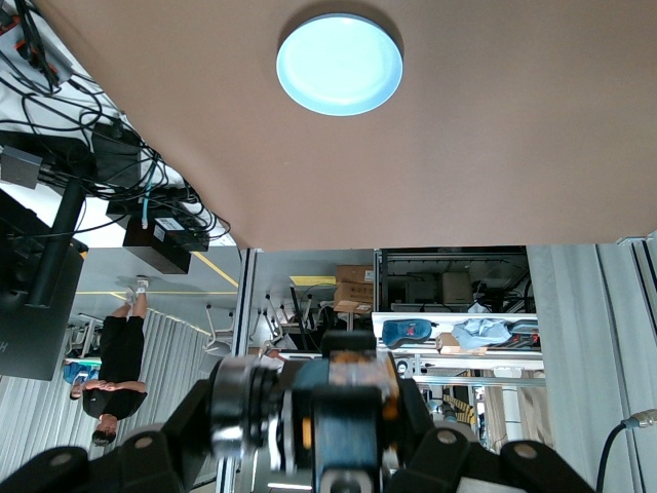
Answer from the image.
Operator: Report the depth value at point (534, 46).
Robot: 55.9 cm
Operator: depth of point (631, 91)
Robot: 62.8 cm
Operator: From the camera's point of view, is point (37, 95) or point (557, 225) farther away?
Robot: point (557, 225)
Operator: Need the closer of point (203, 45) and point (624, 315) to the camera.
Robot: point (203, 45)
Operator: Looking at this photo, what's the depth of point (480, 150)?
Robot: 78.7 cm
